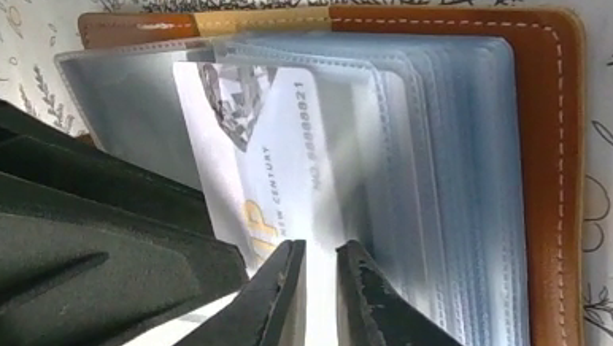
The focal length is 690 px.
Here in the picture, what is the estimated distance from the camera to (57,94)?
0.253 m

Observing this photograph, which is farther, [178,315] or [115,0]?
[115,0]

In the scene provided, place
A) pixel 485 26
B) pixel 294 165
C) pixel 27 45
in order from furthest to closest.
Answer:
pixel 27 45
pixel 294 165
pixel 485 26

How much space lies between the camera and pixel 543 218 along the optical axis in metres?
0.129

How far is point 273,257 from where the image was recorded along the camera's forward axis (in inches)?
5.13

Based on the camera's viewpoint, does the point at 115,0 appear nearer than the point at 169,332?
Yes

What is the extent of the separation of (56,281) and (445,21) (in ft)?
0.353

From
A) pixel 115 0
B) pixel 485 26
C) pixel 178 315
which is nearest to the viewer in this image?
pixel 485 26

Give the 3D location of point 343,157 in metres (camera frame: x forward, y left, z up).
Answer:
(0.141, -0.008, 0.003)

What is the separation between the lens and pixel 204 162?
0.179 metres

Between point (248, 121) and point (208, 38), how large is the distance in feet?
0.101

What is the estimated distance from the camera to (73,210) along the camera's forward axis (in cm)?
16.2

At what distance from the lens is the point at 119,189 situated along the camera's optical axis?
18.5cm

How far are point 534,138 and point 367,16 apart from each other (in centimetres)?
4.5

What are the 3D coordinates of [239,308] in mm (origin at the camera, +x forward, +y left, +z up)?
(101, 10, -20)

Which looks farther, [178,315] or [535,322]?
[178,315]

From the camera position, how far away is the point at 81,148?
187mm

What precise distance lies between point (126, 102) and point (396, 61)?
10.4 cm

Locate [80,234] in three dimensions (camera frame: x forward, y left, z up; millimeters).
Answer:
(164, 54, -14)

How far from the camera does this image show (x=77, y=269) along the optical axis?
16.5cm

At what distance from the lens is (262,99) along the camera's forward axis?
0.152 metres

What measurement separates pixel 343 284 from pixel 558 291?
44 millimetres

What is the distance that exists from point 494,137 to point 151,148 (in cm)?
11.0
